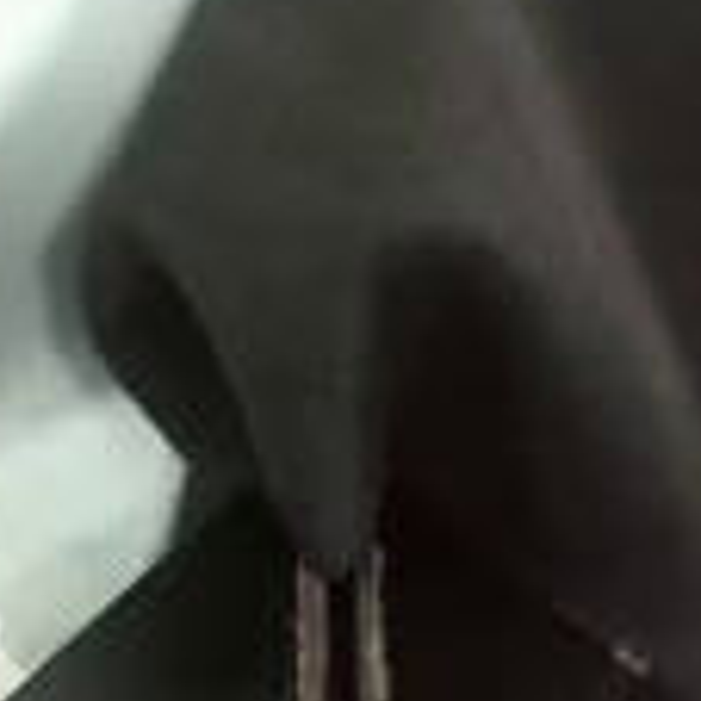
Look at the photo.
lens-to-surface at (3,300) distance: 146 mm.
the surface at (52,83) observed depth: 137 mm.
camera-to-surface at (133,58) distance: 143 mm.
